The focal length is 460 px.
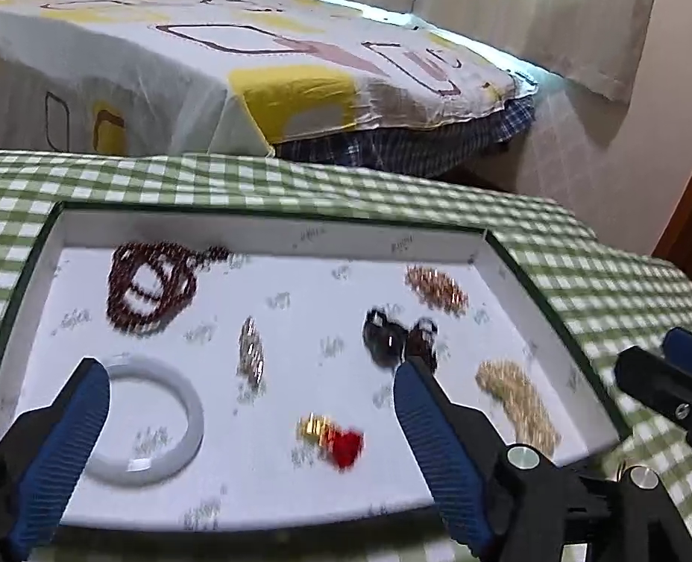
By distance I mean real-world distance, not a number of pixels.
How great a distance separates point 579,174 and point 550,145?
0.155m

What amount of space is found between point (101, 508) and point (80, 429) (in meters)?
0.104

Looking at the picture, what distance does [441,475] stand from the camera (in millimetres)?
88

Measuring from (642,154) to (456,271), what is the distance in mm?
1509

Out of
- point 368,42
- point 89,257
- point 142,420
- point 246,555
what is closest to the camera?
point 246,555

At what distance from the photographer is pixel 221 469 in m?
0.189

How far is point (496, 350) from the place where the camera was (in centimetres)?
30.6

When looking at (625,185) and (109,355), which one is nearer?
(109,355)

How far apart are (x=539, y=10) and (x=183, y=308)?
1608mm

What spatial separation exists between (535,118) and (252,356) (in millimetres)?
1668

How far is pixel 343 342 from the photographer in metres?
0.275

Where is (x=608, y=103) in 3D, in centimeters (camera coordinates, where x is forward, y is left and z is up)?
(139.3, -99.3, 60.3)

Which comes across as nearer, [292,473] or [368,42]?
[292,473]

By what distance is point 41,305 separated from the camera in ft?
0.719

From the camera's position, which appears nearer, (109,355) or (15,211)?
(109,355)

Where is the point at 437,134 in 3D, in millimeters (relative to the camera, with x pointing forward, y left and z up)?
(928, -202, 303)

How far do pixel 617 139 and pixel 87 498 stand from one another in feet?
5.899

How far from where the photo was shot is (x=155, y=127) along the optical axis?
502 mm

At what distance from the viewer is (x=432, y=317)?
31.7 cm

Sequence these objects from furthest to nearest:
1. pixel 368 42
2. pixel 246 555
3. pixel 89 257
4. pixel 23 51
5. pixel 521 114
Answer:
1. pixel 521 114
2. pixel 368 42
3. pixel 23 51
4. pixel 89 257
5. pixel 246 555

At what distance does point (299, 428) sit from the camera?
0.716 ft

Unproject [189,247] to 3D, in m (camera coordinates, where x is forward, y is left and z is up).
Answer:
(0.297, 0.106, 0.023)

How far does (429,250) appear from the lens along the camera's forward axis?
0.363 m
